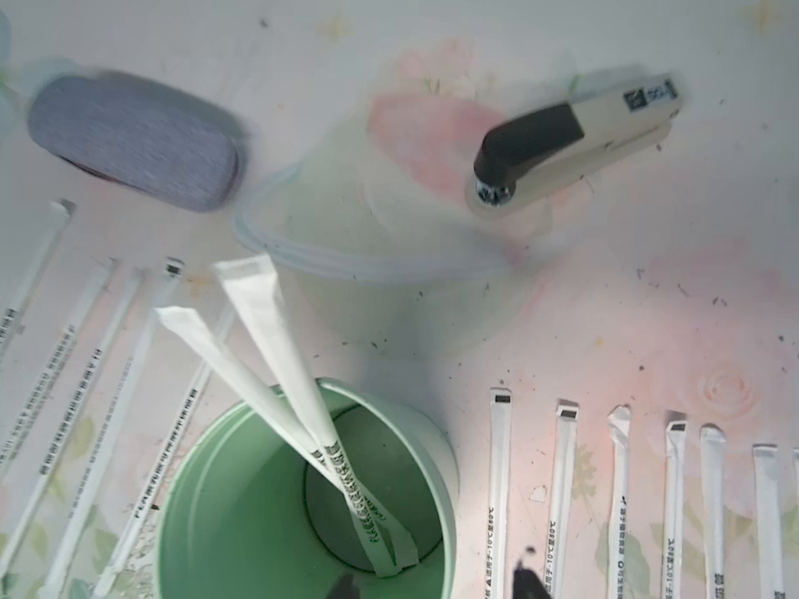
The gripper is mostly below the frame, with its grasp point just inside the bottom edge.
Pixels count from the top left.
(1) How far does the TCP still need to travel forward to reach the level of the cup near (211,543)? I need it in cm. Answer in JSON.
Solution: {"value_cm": 6}
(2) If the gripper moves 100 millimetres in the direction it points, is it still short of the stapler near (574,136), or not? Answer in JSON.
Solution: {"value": true}
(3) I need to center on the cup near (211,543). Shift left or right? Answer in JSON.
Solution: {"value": "left"}
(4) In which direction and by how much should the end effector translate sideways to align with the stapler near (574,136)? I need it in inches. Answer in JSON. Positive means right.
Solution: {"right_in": 4}
